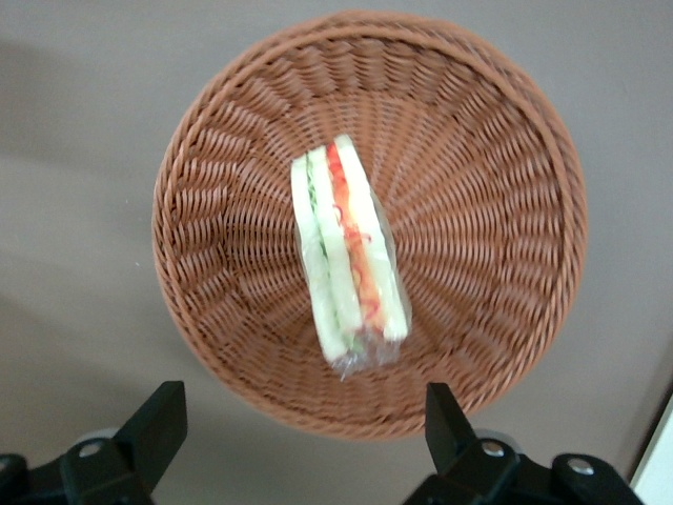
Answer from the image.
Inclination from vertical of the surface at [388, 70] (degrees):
31
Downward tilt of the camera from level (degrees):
79
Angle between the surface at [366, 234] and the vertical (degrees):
53
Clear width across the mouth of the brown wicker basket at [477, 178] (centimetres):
27.5
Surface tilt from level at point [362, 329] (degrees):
24
